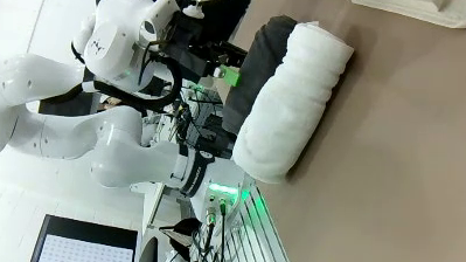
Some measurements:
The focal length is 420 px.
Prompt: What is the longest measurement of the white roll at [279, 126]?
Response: Best guess, 20.6 cm.

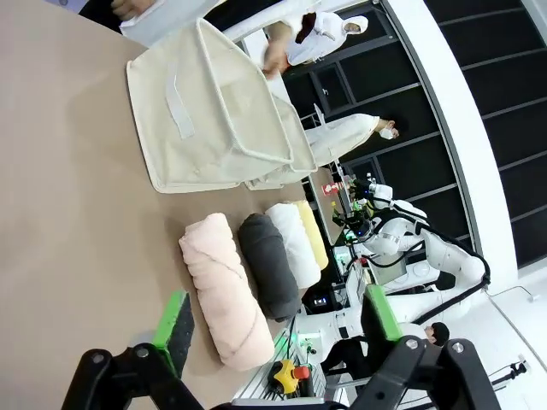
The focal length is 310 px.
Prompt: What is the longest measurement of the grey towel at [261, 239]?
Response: Best guess, 20.5 cm.

